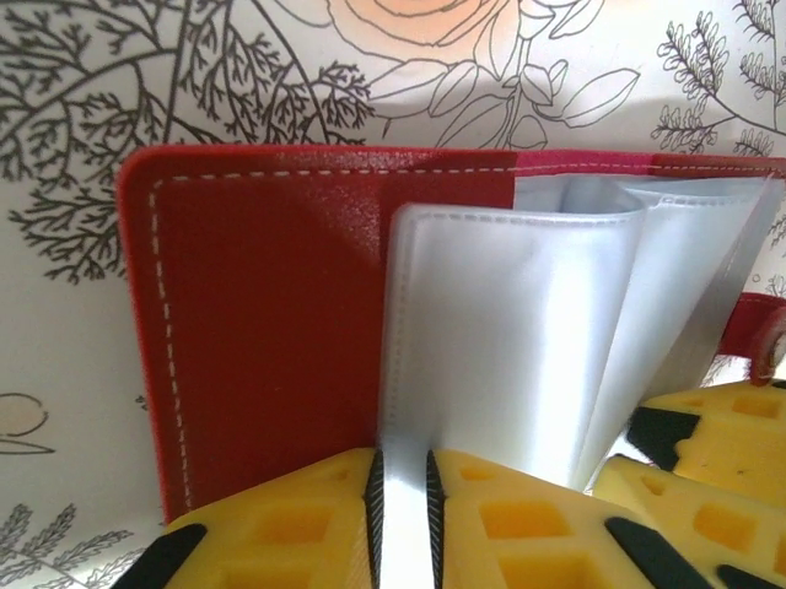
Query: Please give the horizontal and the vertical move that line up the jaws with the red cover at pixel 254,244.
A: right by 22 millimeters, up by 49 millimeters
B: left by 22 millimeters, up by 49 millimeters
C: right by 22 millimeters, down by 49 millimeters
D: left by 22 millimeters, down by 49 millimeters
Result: B
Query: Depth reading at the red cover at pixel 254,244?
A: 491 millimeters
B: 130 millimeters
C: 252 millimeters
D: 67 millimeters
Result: D
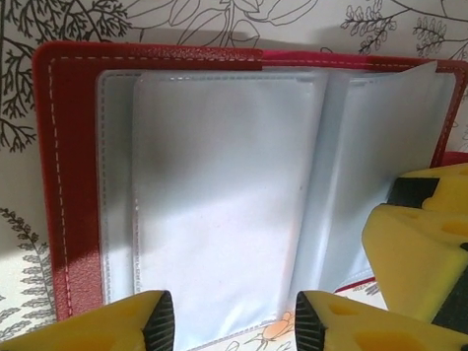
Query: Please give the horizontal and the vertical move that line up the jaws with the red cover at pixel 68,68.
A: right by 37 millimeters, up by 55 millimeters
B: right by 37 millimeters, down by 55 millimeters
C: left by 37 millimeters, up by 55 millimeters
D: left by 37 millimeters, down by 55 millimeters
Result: C
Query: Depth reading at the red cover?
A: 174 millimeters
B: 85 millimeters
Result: B
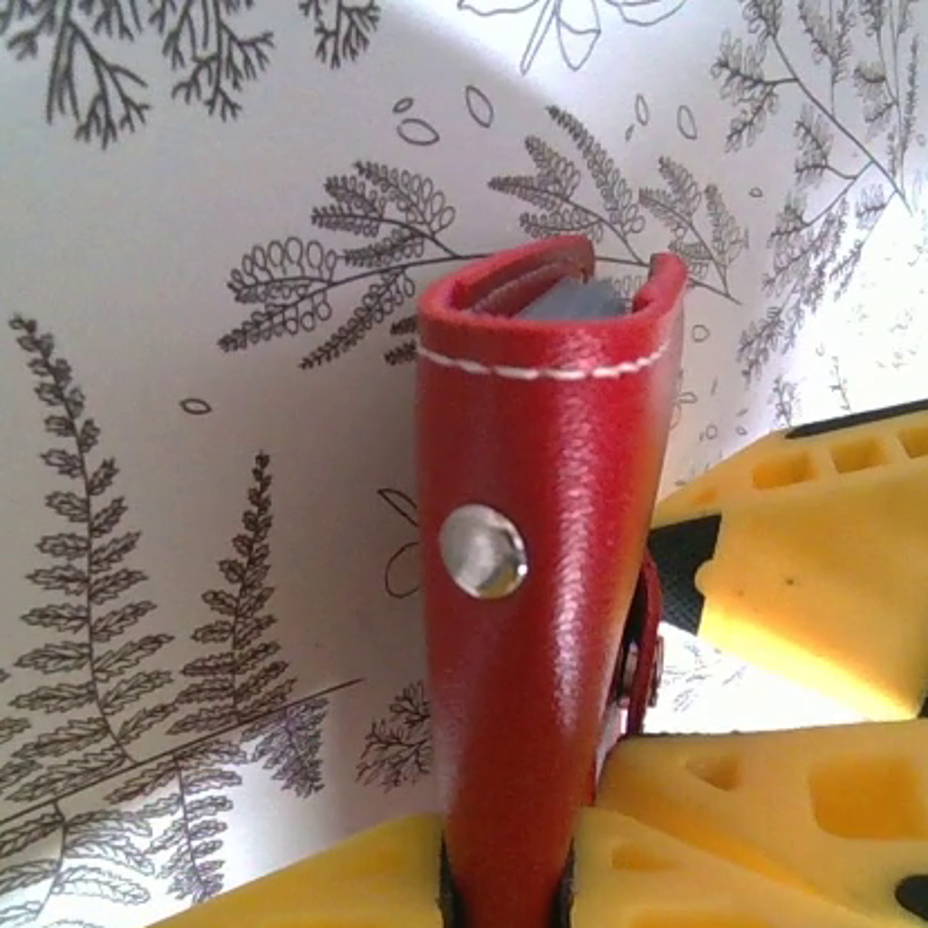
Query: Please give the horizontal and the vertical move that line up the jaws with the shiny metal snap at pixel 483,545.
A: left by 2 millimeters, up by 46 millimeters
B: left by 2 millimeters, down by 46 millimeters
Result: A
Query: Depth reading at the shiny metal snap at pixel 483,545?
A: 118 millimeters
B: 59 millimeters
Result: B
